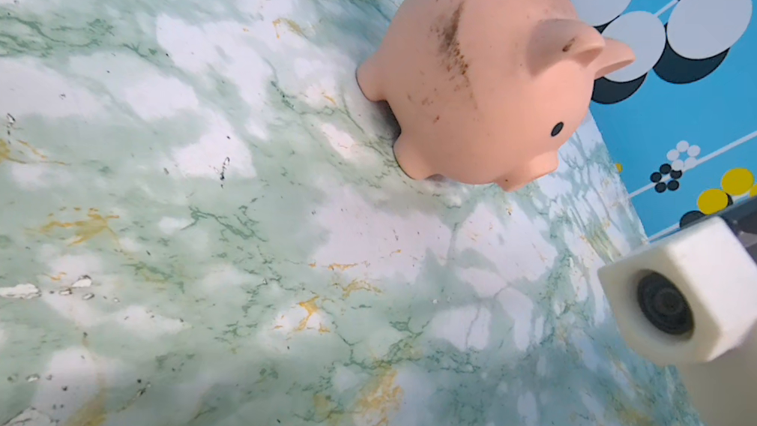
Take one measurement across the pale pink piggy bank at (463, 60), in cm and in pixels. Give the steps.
Actual size ≈ 10.6 cm
Edge pixels: (396, 13), (569, 136)
Size in the image = √((569 − 396)² + (136 − 13)²) = 212 px
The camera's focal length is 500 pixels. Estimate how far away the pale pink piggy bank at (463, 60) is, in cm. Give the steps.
Depth = focal length × actual size / size in the image = 500 × 10.6 / 212 = 25.0 cm
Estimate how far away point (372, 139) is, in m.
0.28
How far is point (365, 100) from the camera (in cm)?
29.4
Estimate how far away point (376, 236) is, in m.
0.26
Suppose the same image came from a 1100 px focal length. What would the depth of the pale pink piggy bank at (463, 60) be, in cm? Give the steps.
Depth = focal length × actual size / size in the image = 1100 × 10.6 / 212 = 55.0 cm
